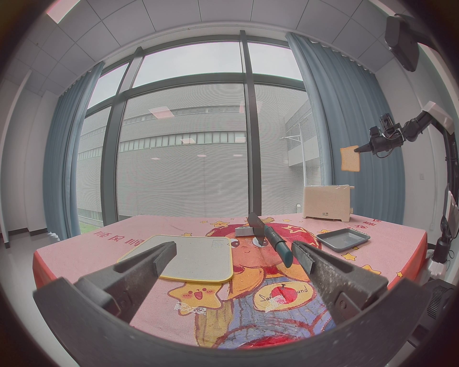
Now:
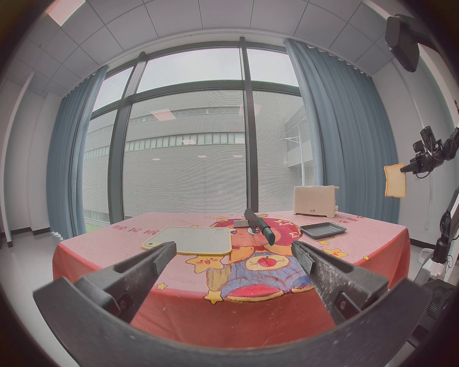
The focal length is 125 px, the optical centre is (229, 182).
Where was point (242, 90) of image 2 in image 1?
[243, 84]
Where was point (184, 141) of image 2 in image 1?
[184, 140]
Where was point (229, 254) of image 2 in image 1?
[229, 282]
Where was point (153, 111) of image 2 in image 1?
[150, 110]
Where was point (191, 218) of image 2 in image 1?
[185, 223]
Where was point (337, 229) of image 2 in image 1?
[359, 237]
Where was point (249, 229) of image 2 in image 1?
[255, 240]
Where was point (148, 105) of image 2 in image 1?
[144, 102]
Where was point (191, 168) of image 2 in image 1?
[188, 167]
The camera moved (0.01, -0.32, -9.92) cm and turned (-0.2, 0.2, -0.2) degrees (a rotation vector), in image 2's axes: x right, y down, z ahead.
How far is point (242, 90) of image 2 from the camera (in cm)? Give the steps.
Same point in image 1: (243, 84)
Lens distortion: too large to triangulate
Depth ≈ 119.9 cm
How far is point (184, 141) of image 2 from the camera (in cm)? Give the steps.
Same point in image 1: (184, 140)
Lens distortion: small
Corrected for the turn = (184, 140) rotated by (0.2, -0.2, 0.2) degrees = (184, 139)
Disparity in y = 139 - 141 = -2 px, too small to triangulate
Depth ≈ 120.1 cm
